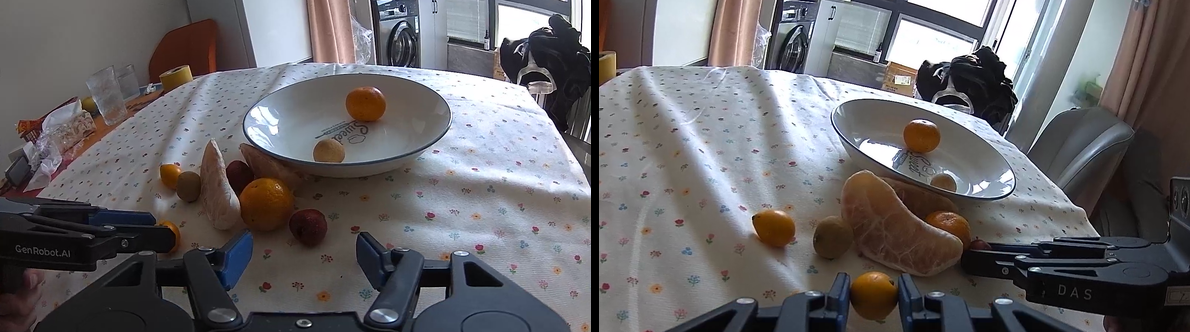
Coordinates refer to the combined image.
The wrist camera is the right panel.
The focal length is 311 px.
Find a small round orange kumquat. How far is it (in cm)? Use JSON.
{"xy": [873, 295], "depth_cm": 12.7}
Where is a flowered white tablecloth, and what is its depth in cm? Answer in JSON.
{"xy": [669, 179], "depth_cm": 21.3}
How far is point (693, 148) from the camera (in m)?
0.237
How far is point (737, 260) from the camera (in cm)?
17.8
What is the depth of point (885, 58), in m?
2.668
